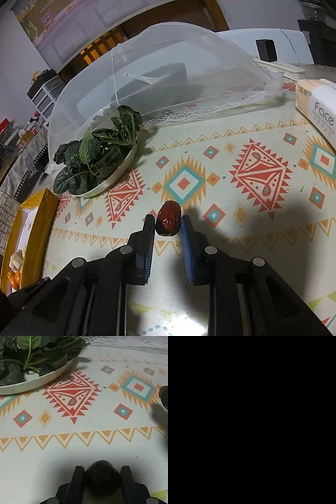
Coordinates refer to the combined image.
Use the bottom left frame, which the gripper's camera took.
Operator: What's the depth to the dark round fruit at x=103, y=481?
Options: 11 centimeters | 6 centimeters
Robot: 11 centimeters
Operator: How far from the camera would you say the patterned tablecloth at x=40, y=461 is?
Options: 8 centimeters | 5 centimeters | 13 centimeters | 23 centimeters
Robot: 13 centimeters
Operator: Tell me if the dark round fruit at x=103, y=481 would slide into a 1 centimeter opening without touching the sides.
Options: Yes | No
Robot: No
